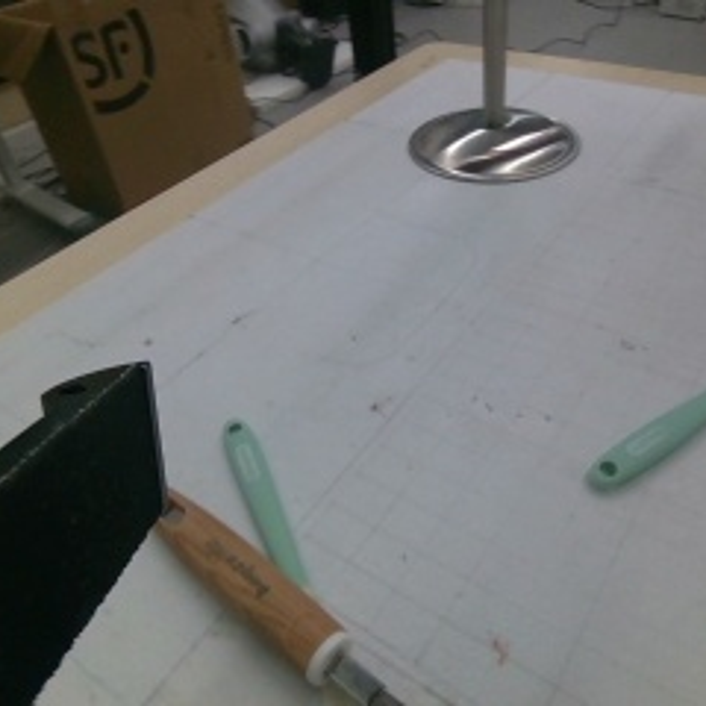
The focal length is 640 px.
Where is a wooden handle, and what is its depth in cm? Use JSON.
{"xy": [222, 560], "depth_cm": 25.4}
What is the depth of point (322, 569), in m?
0.270
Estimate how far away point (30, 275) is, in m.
0.467
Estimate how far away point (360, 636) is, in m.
0.247
